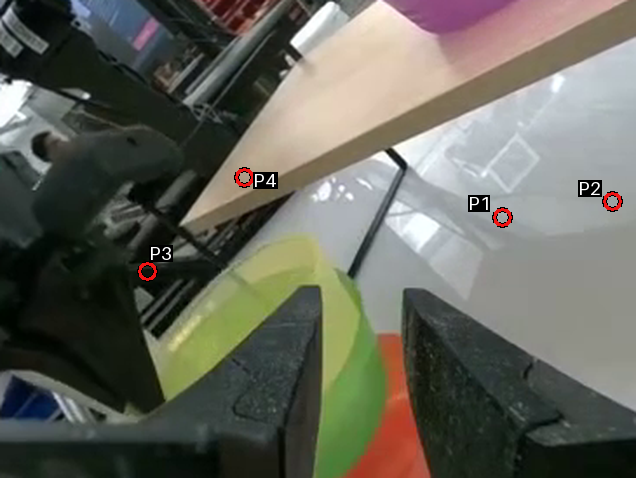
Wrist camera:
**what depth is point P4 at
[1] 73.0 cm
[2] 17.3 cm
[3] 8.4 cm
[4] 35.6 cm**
[4] 35.6 cm

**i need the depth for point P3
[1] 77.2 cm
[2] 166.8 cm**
[1] 77.2 cm

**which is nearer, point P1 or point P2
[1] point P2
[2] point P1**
[1] point P2

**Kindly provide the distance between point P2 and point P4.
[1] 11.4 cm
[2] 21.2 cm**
[2] 21.2 cm

